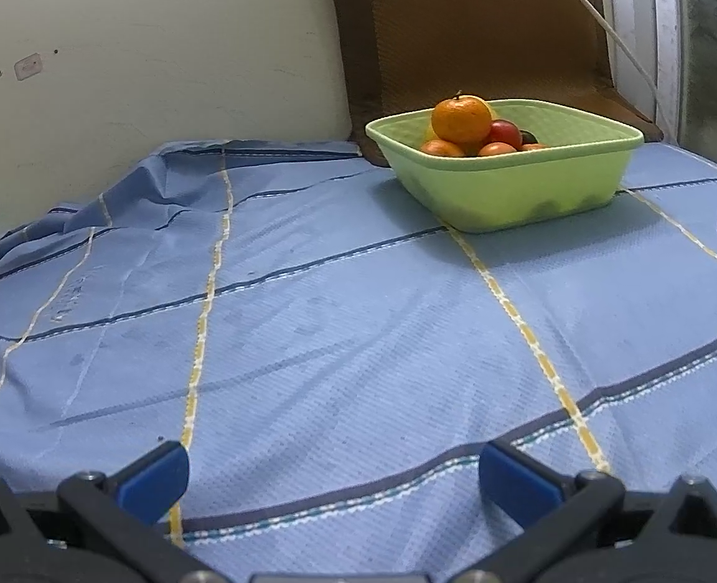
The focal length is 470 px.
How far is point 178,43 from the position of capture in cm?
43.3

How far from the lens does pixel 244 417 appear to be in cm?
18.5

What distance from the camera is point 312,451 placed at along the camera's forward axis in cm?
16.7

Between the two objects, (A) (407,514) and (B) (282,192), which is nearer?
(A) (407,514)

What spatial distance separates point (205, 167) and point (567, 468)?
1.568 ft

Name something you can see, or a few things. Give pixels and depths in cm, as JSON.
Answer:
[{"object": "brown cushion", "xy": [472, 23], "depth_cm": 47.2}, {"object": "blue striped cloth", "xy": [328, 332], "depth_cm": 22.7}, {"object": "light green plastic basket", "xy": [509, 189], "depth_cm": 26.2}]

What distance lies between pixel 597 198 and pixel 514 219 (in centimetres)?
7.3

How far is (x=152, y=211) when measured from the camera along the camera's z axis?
0.44 meters

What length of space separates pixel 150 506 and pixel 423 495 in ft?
0.29

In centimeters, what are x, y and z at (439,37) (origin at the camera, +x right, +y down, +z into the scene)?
(9.5, -29.7, 47.5)

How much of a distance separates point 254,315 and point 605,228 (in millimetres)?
230

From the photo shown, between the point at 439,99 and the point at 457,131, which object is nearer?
the point at 457,131

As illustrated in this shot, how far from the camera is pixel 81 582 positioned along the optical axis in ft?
0.16

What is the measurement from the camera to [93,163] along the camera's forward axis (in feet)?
1.54

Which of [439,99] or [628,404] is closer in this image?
[628,404]

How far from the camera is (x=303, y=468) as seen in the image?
0.528 feet

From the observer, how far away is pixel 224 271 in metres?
0.30

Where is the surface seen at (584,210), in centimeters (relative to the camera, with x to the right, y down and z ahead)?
(15.8, -6.0, 29.6)
